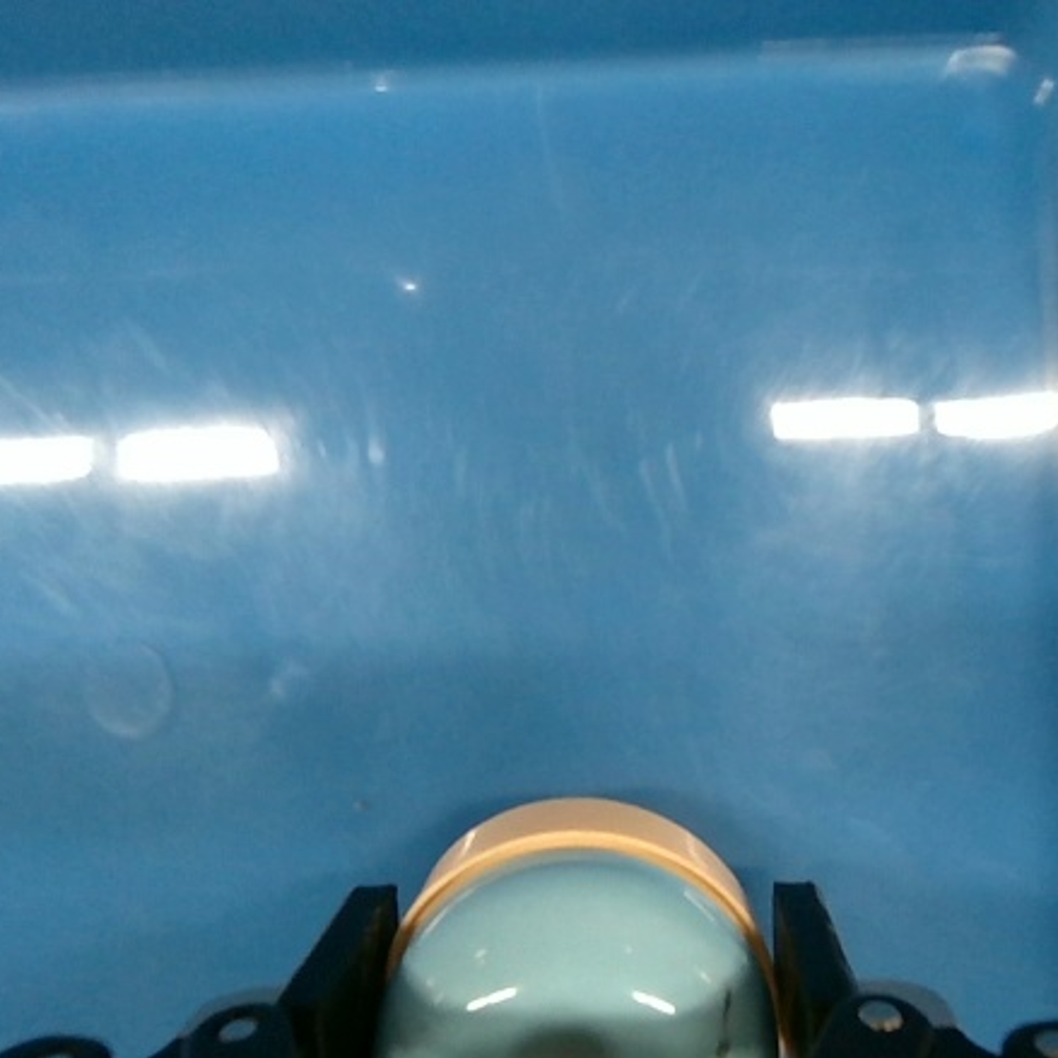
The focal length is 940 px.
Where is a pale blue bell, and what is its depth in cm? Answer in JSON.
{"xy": [579, 965], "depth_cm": 11.6}
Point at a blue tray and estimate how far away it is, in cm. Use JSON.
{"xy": [589, 480], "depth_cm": 16.6}
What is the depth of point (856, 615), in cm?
16.7
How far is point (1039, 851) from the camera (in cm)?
16.9
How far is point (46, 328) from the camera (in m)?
0.163
